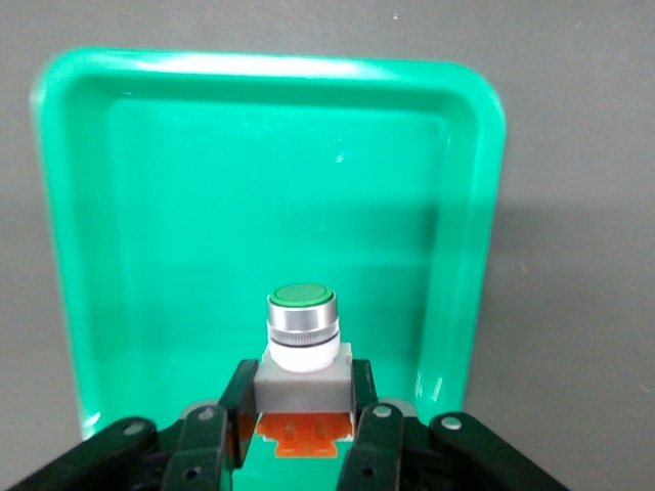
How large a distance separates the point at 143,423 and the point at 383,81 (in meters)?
0.187

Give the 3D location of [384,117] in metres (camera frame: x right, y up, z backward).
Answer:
(0.032, 0.080, -0.239)

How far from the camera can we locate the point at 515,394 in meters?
0.290

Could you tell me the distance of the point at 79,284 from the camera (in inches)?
9.94

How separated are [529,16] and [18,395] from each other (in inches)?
17.63

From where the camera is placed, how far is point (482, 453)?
0.097m

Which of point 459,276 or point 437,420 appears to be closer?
point 437,420

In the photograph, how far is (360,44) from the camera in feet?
0.757

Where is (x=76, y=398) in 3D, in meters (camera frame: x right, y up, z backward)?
(-0.202, -0.118, -0.312)

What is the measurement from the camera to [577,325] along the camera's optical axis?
27.3cm

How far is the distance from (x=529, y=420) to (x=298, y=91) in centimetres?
28.5

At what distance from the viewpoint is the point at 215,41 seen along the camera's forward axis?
0.769ft

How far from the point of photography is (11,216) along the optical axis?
272 millimetres

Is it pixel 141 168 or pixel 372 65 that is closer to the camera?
pixel 372 65

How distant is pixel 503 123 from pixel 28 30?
0.283 m

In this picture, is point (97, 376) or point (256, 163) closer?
point (256, 163)

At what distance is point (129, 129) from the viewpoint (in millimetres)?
250

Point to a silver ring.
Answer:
[302, 321]
